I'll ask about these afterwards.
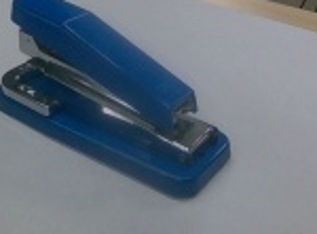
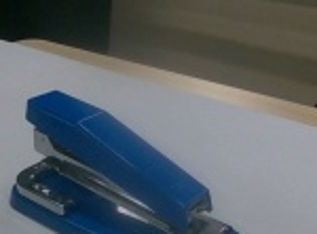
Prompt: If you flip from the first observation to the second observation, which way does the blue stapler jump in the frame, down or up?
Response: down

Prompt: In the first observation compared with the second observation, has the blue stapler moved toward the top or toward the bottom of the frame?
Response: toward the top

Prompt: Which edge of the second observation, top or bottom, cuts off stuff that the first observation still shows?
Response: bottom

